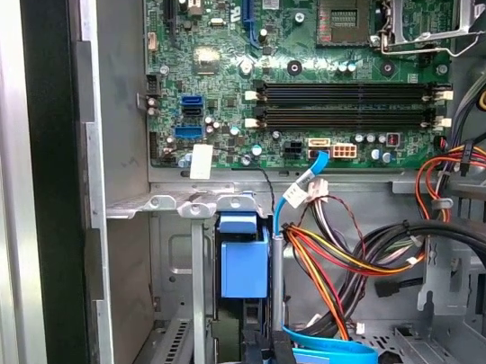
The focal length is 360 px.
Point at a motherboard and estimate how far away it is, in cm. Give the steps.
Pixel: (274, 77)
Edges: (147, 78), (447, 78)
Size in pixels = 447 - 147 = 300 px
Real size ≈ 24.4 cm
Depth = focal length · real size / size in pixels = 360 · 24.4 / 300 = 29.3 cm
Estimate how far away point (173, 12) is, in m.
0.280
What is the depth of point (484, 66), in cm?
29.4
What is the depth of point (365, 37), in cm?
28.3
